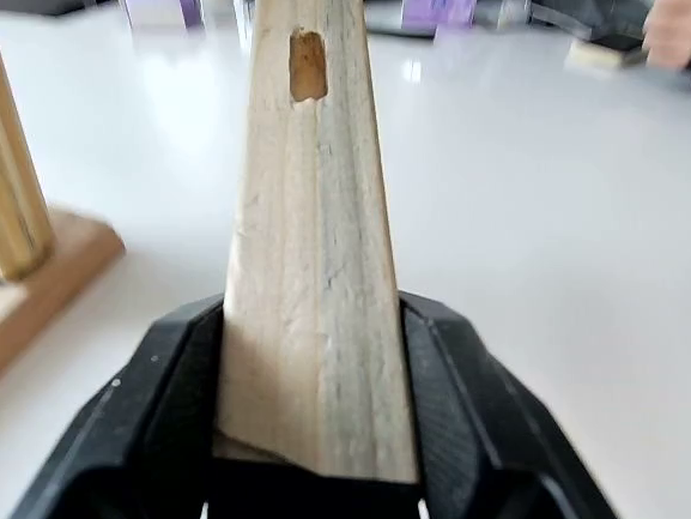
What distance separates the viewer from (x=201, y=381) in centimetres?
6.6

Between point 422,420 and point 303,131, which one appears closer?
point 422,420

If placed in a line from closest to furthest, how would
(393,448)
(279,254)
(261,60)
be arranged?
(393,448) → (279,254) → (261,60)

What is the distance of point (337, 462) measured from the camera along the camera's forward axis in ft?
0.214

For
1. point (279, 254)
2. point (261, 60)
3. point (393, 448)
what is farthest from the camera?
point (261, 60)

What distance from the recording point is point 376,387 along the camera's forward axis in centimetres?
7.1

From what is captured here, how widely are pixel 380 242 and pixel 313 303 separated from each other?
0.89 inches

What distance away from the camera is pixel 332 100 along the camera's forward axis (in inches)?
4.24

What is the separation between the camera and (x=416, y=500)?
63 mm

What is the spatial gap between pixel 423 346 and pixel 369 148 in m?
0.058

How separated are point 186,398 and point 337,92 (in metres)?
0.091

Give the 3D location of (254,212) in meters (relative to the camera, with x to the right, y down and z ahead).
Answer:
(-0.023, -0.012, 0.092)

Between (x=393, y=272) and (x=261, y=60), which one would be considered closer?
(x=393, y=272)

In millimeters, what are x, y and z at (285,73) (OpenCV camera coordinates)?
(-18, -55, 111)

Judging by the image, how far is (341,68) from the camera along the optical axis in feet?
0.369

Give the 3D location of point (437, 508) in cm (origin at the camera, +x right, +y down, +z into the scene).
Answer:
(1.5, 4.1, 5.9)

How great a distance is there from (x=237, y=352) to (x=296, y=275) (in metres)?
0.021

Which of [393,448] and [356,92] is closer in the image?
[393,448]

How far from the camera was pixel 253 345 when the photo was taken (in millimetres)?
76

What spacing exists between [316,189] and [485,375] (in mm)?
59

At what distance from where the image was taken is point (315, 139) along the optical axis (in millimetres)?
102

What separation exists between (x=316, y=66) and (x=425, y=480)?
112mm

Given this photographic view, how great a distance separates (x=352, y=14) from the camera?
123mm
